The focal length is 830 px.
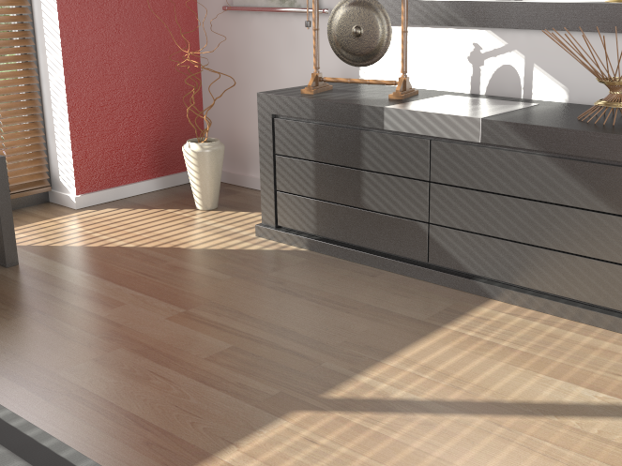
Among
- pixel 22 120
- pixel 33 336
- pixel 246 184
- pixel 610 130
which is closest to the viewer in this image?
pixel 610 130

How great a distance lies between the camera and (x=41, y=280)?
3075 mm

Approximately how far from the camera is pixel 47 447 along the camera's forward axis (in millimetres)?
1633

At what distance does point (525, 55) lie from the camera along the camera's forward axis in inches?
123

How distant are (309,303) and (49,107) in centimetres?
190

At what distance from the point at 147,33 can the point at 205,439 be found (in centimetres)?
265

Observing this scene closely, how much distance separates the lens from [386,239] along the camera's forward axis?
3.07m

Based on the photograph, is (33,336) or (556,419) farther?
(33,336)

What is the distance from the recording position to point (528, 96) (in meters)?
3.16

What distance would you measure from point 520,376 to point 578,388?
0.52 ft

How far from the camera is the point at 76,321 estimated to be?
8.88 ft

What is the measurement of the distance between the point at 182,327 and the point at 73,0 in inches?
75.0

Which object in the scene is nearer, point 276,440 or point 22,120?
point 276,440

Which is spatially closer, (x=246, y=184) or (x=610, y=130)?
(x=610, y=130)

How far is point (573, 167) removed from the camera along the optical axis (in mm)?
2499

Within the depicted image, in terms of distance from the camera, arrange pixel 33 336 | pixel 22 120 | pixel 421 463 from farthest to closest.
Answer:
pixel 22 120, pixel 33 336, pixel 421 463

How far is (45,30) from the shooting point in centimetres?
386

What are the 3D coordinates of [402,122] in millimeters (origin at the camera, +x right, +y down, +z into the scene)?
(323, -388, 2897)

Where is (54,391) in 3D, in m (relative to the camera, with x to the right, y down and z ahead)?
(-0.68, 0.42, 2.26)

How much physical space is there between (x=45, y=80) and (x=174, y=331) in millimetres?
1877

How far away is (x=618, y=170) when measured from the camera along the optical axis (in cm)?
240

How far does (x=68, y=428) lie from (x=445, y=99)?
178cm

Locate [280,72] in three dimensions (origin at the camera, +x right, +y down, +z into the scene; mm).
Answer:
(-149, -777, 4028)
